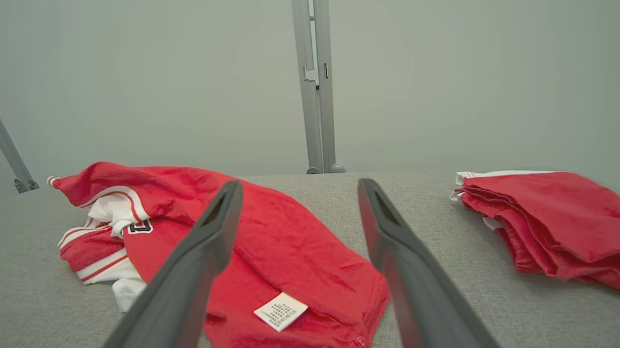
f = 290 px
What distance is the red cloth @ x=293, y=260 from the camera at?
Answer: About 247 millimetres.
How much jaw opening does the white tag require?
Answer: I'd put it at 28 millimetres.
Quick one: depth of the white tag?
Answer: That's 216 millimetres.
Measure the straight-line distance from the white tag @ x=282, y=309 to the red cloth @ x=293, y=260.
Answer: My estimate is 42 millimetres.
